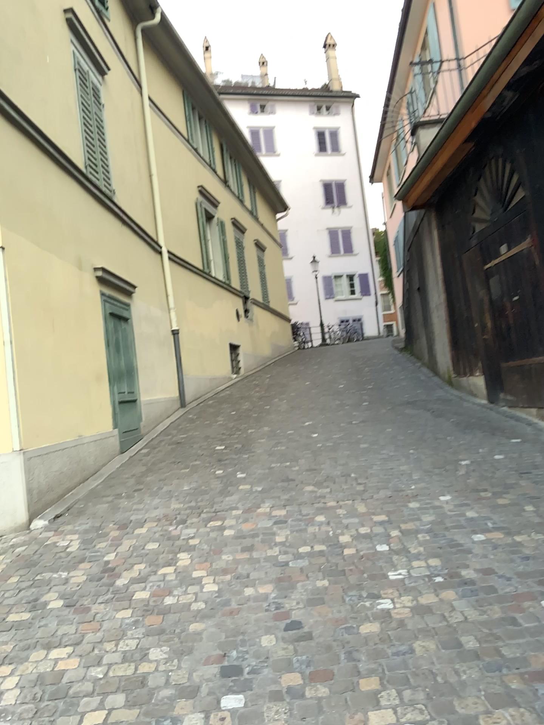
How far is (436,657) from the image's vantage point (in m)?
2.50

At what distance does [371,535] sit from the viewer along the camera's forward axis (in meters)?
3.89

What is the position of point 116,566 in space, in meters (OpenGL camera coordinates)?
(-0.97, -1.27, -3.74)

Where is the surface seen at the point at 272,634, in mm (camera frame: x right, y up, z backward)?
(-5, -1270, -2803)

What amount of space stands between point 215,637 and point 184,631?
173 millimetres

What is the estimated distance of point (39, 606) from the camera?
3305 millimetres

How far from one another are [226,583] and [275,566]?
1.06ft

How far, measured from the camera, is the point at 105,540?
13.8 feet

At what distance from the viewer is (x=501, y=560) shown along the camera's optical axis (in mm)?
3316

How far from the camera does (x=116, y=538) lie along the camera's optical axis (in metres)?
4.23

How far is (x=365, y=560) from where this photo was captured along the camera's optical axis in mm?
3512

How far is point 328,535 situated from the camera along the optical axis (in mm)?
3971

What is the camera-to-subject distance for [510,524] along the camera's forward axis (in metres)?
3.81

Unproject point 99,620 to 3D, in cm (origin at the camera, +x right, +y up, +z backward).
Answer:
(-89, -132, -308)
